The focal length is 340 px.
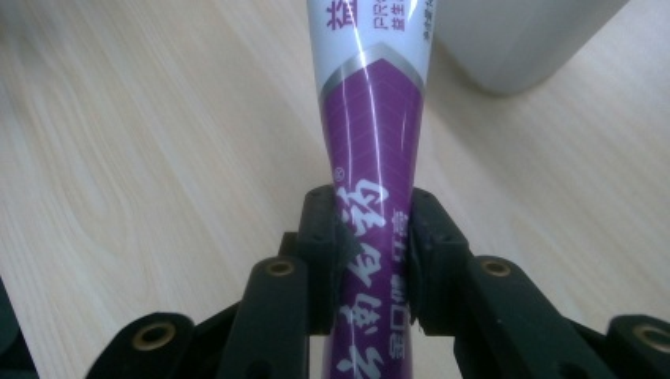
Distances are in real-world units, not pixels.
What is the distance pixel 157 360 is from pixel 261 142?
6.78 inches

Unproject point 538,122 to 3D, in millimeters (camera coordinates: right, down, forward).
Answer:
(125, -41, 210)

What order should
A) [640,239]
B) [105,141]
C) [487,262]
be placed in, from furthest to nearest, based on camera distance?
1. [105,141]
2. [640,239]
3. [487,262]

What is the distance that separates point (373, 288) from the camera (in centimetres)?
8.0

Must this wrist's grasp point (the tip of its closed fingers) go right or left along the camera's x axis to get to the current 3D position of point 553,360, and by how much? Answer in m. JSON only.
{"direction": "right", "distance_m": 0.022}

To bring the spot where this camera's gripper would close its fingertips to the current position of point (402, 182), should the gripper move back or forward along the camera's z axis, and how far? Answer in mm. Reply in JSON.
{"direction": "back", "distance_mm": 30}

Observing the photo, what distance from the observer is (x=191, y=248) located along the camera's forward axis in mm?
199

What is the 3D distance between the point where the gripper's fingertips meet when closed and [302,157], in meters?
0.105

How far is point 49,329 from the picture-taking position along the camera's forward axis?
0.191 m

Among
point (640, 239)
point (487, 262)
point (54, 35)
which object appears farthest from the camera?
point (54, 35)

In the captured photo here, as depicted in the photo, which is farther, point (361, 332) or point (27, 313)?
point (27, 313)

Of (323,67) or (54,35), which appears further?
(54,35)

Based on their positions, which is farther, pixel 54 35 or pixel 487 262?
pixel 54 35

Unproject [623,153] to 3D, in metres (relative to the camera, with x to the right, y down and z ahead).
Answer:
(0.172, -0.021, 0.203)

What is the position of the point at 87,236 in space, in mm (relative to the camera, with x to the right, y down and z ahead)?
(-147, 28, 204)

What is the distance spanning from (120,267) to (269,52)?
0.162 metres

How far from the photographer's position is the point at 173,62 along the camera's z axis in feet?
0.761

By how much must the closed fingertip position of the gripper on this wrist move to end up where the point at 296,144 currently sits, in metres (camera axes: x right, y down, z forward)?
(-0.032, -0.034, 0.100)

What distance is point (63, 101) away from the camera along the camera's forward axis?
8.97 inches

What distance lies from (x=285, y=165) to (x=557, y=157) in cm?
16.3

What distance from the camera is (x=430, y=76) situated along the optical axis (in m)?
0.221

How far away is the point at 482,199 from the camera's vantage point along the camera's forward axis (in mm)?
199

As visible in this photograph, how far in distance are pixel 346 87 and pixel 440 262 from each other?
4.5 centimetres

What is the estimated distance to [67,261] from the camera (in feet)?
0.657

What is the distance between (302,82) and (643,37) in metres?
0.224

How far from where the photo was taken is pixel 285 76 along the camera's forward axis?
0.225 meters

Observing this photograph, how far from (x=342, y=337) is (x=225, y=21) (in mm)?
233
